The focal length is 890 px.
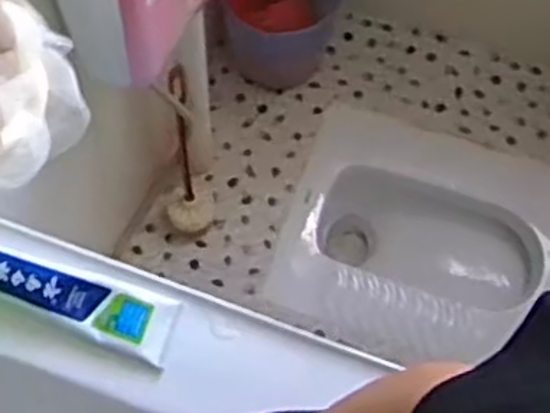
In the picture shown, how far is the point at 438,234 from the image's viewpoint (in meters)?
1.698

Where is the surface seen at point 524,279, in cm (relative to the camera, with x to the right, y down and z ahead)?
(44.4, 12.7, 163.9)

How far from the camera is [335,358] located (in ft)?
2.310

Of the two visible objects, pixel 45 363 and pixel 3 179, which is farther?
pixel 45 363

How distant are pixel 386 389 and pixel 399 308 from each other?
3.347 feet

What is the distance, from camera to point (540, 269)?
1.611 metres

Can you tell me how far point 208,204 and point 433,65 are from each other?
506mm

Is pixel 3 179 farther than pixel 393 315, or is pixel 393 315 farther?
pixel 393 315

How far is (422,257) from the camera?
1715mm

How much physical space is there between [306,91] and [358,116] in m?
0.109

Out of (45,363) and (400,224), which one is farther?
(400,224)

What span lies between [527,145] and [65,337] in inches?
44.90

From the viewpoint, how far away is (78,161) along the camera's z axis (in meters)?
1.335

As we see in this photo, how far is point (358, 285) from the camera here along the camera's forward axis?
5.134 ft

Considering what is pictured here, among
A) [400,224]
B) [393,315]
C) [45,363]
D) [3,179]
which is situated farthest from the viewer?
[400,224]

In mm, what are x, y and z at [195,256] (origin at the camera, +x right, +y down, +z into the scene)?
(-143, 86, 1582)

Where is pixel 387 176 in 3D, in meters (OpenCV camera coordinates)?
(0.209, -0.058, 1.685)

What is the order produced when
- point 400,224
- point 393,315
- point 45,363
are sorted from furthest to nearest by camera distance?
point 400,224 → point 393,315 → point 45,363

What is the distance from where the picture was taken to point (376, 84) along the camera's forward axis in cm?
169.9

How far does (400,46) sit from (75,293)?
1138 mm

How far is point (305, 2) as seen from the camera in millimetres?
1527

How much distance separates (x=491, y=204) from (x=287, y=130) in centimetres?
39.5

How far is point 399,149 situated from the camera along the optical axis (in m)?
1.684
